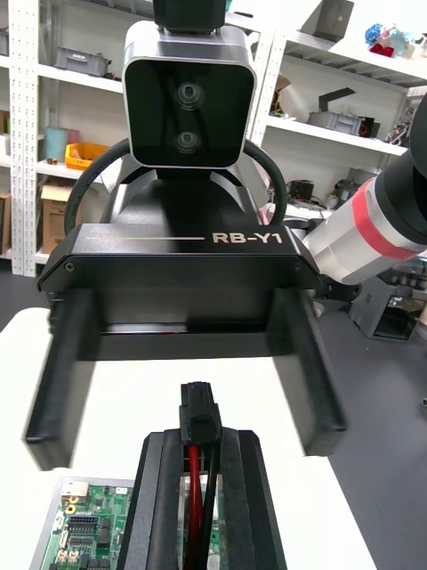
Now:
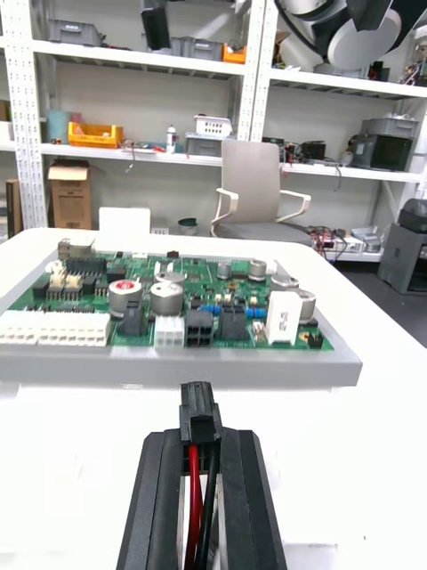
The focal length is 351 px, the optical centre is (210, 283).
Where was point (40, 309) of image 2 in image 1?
out of view
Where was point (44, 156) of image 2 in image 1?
[38, 174]
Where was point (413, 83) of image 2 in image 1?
[399, 142]
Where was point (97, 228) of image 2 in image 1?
hidden
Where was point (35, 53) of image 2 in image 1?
[39, 77]
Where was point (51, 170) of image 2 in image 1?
[44, 189]
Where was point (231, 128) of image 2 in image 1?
hidden
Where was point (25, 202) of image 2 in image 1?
[15, 217]
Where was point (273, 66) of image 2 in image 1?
[270, 113]
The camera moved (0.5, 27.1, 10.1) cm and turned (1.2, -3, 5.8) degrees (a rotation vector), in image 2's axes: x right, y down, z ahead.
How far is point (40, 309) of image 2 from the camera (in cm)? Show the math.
In image 1: out of view, so can't triangulate
Estimated depth ≈ 19.1 cm
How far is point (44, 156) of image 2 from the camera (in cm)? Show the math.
In image 1: (38, 174)
Lens distortion: small
Corrected for the turn = (38, 174) rotated by (-1.2, 3, -5.8) degrees = (52, 201)
Shift in y = 201 - 156 = 45 px
Pixels from centre = 201 - 283 = -82 px
Depth = (focal length · move down - pixels from centre · move ahead) / shift = (351 · 27.1 - (-82) · 10.1) / 45 = (9512.1 - (-828.2)) / 45 = 10340.3 / 45 = 229.8 cm
